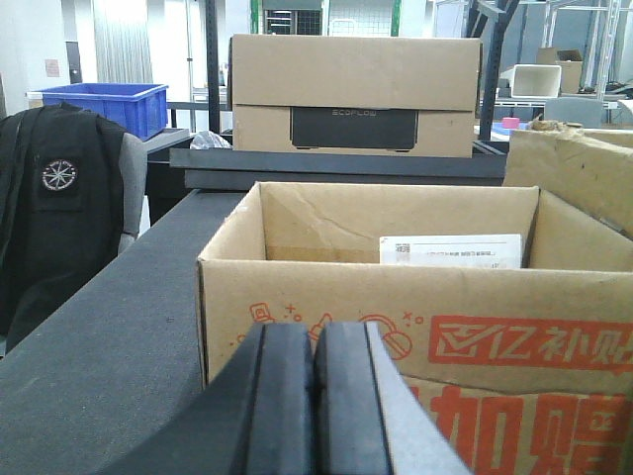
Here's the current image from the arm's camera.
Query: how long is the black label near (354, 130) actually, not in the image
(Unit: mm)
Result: Around 256 mm.
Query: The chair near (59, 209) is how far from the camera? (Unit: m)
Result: Around 1.031 m.
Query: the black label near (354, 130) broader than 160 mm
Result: No.
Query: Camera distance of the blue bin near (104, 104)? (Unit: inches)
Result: Around 55.5 in.
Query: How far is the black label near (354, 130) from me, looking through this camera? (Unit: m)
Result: Around 0.995 m.
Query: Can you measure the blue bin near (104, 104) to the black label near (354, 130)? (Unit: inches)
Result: Around 31.8 in.
